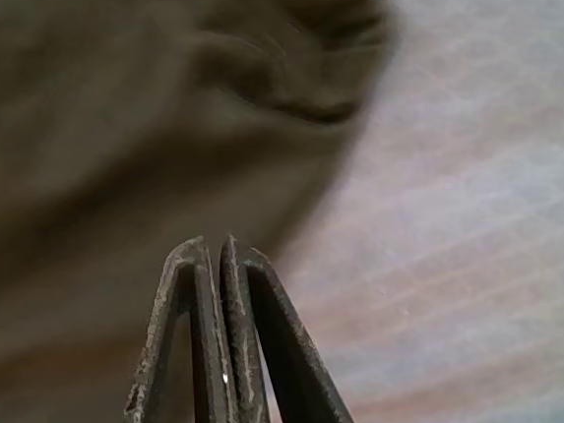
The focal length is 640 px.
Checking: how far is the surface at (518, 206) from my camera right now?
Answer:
Around 15.4 cm.
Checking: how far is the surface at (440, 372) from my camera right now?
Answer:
Around 15.0 cm.
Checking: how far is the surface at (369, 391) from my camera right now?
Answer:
Around 15.0 cm.
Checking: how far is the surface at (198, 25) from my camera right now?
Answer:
Around 14.6 cm.
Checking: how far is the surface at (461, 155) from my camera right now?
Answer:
Around 15.4 cm.
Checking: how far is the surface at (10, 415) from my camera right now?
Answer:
Around 14.2 cm.
